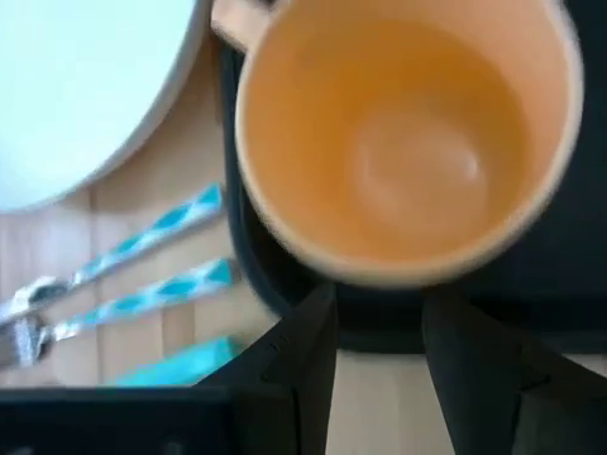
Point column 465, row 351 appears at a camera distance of 7.3 cm.
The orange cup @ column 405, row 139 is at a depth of 14.4 cm.
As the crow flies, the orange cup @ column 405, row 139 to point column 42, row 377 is 27.3 cm.
